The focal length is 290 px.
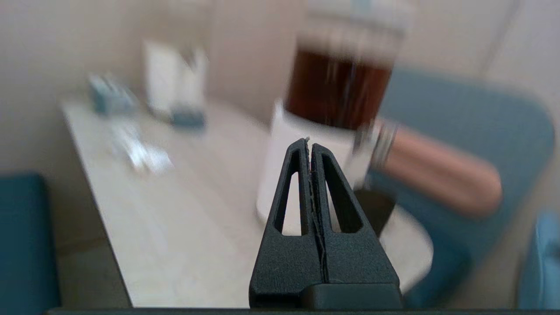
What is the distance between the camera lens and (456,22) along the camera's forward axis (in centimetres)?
97.7

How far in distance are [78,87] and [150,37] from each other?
0.311 m

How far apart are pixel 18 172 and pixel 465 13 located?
166.4 centimetres

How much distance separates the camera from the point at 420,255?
667 mm

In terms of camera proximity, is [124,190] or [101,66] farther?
[101,66]

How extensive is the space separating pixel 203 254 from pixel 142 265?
0.105m

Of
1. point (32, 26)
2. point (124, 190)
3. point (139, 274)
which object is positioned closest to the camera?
point (139, 274)

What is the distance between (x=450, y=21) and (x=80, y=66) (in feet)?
4.271

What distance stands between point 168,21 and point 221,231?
872mm

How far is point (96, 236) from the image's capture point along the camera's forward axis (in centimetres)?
130.8

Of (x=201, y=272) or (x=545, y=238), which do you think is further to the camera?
(x=545, y=238)

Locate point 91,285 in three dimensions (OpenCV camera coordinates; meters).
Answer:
(-0.832, 0.543, 1.236)

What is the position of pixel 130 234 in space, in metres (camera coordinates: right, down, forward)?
(-0.292, 0.141, 0.547)

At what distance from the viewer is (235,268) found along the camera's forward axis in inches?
20.44

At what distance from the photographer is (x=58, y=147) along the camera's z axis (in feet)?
3.439

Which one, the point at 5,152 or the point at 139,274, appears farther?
the point at 5,152

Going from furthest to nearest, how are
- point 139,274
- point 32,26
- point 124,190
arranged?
point 32,26, point 124,190, point 139,274

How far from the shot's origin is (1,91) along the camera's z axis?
886mm

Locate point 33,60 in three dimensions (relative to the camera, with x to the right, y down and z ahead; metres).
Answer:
(-0.788, -0.323, 0.897)

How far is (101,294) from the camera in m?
1.208

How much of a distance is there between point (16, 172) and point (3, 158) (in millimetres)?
66

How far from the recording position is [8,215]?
906 mm

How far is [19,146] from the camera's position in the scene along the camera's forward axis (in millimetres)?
978
